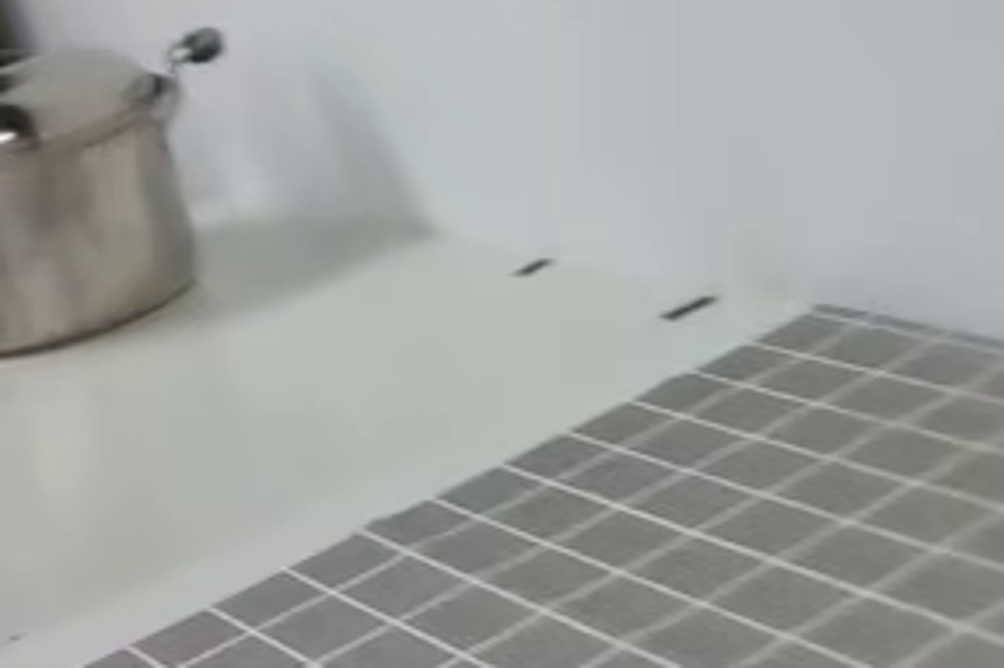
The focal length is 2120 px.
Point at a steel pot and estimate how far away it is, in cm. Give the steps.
Pixel: (19, 194)
Opposite edges: (2, 63), (35, 348)
Size in the image = √((35 - 2)² + (348 - 63)²) = 287 px
True size ≈ 18.4 cm
Distance from the camera = focal length × true size / size in the image = 2120 × 18.4 / 287 = 135.9 cm
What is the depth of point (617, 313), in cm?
112.0
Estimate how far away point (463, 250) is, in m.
1.30
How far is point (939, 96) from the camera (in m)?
0.94
